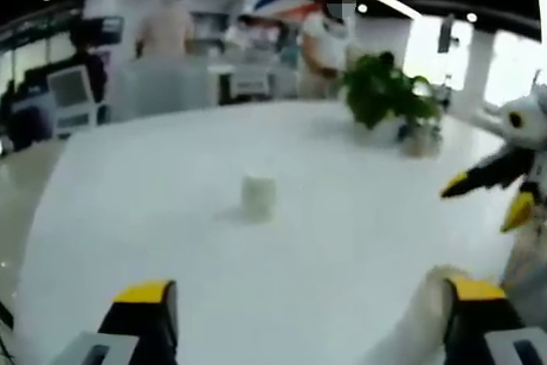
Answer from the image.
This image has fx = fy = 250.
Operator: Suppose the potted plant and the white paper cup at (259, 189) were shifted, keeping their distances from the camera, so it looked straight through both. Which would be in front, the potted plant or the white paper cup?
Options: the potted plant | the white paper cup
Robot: the white paper cup
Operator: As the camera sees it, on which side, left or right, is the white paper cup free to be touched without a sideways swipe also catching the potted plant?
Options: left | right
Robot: left
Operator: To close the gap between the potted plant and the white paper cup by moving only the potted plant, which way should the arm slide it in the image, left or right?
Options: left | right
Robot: left
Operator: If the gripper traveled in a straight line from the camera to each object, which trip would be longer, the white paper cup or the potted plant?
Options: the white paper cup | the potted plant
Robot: the potted plant
